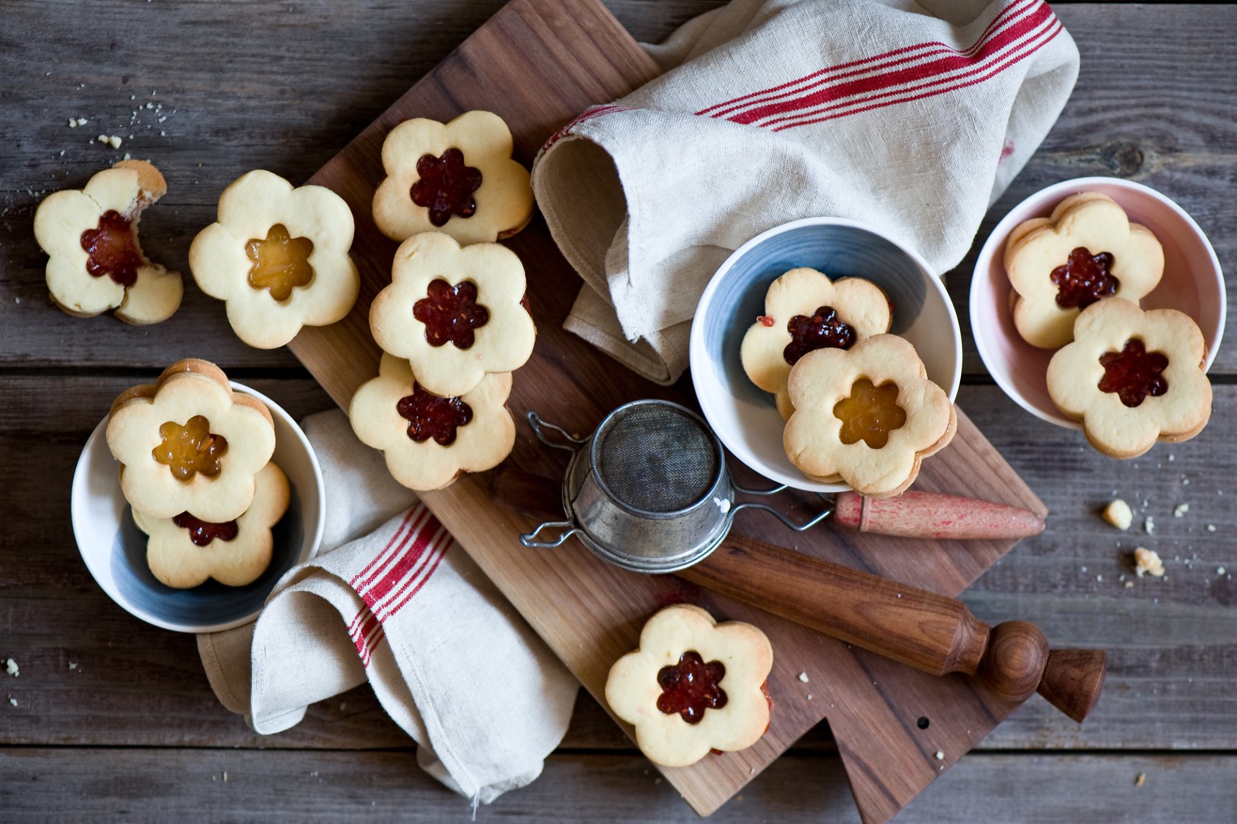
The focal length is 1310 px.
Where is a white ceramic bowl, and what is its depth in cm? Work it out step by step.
Pixel: (747, 302)
Edges: (698, 396), (920, 258)
Size in the image = sqrt((920 - 698)^2 + (396 - 258)^2) = 261 px
Physical size: about 10.2 cm
Distance = focal length * physical size / size in the image = 1310 * 10.2 / 261 = 51.2 cm
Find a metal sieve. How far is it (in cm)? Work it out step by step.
Pixel: (646, 488)
Edges: (564, 478), (829, 512)
Size in the image = sqrt((829 - 564)^2 + (512 - 478)^2) = 267 px
Physical size: about 10.1 cm
Distance = focal length * physical size / size in the image = 1310 * 10.1 / 267 = 49.6 cm
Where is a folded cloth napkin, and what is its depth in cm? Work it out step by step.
Pixel: (399, 636)
Edges: (309, 562), (543, 759)
Size in the image = sqrt((543 - 309)^2 + (759 - 562)^2) = 306 px
Physical size: about 12.6 cm
Distance = focal length * physical size / size in the image = 1310 * 12.6 / 306 = 53.9 cm
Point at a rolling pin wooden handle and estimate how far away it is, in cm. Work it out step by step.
Pixel: (903, 621)
Edges: (677, 573), (1100, 688)
Size in the image = sqrt((1100 - 677)^2 + (688 - 573)^2) = 438 px
Physical size: about 17.2 cm
Distance = focal length * physical size / size in the image = 1310 * 17.2 / 438 = 51.4 cm
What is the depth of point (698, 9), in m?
0.57
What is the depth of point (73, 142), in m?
0.56
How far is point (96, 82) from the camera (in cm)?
56.2
